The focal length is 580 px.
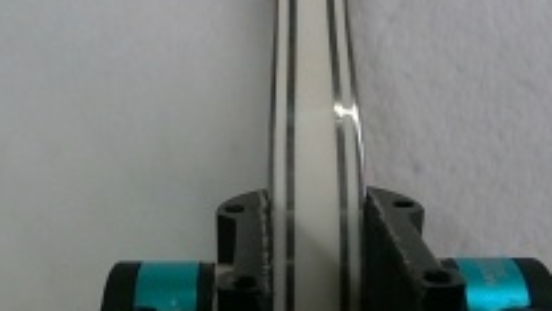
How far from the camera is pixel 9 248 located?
12.7 centimetres

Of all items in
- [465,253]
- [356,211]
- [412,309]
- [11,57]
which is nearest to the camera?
[412,309]

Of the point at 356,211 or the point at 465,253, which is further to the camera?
the point at 465,253

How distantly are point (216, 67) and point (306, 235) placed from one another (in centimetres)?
5.4

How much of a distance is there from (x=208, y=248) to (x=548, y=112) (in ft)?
0.24

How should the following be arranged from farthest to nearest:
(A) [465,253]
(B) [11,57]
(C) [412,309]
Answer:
(B) [11,57] → (A) [465,253] → (C) [412,309]

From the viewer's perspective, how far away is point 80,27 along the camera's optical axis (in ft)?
0.45

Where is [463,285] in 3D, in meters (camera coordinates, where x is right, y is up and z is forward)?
(0.022, -0.016, 0.069)

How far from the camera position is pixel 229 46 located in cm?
12.9

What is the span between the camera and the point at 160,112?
12.9cm

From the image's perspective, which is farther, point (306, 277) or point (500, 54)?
point (500, 54)

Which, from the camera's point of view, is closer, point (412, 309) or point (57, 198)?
point (412, 309)

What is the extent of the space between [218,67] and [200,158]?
0.80 inches

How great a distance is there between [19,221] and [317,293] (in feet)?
0.25

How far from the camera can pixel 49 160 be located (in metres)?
0.13

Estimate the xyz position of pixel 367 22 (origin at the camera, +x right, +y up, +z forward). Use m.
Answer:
(0.019, 0.028, 0.126)

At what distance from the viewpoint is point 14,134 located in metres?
0.13

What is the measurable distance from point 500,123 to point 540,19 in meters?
0.02

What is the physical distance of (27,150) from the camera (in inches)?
5.18

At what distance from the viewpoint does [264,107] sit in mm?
126

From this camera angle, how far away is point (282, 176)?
0.307 ft

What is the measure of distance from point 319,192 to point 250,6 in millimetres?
56

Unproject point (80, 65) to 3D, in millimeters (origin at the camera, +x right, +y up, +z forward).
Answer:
(-45, 21, 134)
